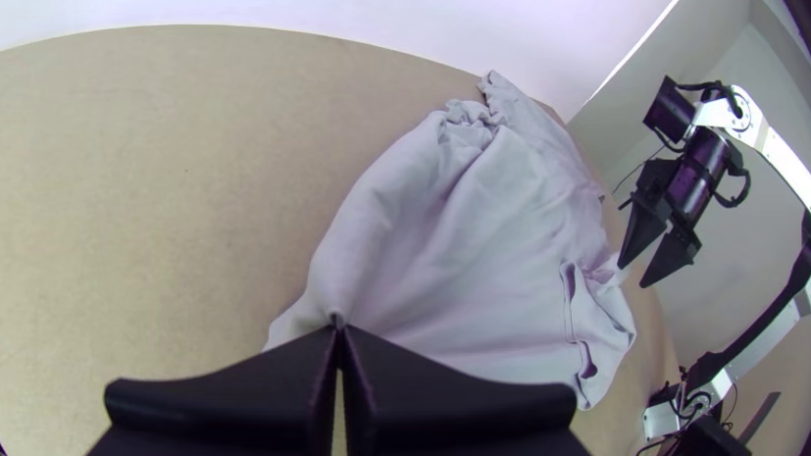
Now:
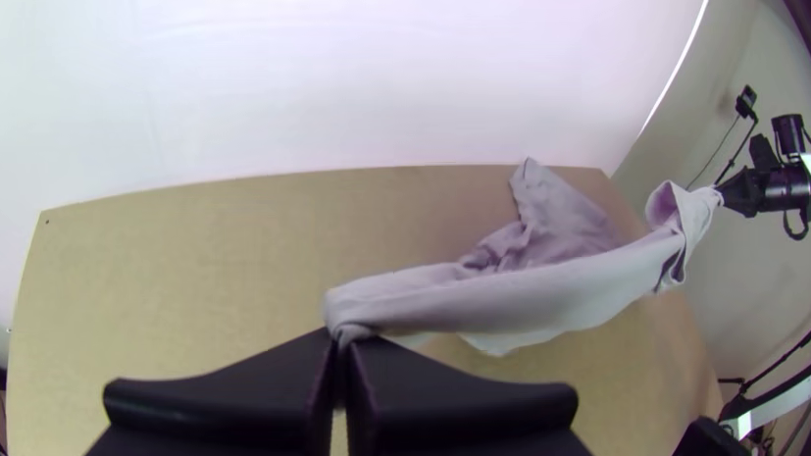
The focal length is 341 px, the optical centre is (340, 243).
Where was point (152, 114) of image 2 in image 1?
out of view
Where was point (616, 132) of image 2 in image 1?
[572, 78]
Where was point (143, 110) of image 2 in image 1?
out of view
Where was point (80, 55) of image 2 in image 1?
out of view
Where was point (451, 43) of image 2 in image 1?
out of view
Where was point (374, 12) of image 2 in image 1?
out of view
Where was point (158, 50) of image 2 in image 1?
out of view
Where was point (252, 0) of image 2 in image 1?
out of view
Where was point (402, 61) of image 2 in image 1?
out of view
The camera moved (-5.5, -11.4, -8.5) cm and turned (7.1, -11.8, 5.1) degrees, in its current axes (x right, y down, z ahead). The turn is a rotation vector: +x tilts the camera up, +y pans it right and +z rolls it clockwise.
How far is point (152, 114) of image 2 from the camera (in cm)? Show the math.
Same point in image 1: out of view, so can't triangulate
Depth by eye: about 35.0 cm
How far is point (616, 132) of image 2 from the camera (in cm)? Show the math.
Same point in image 1: (572, 78)
Lens distortion: too large to triangulate
Depth by eye: about 66.5 cm
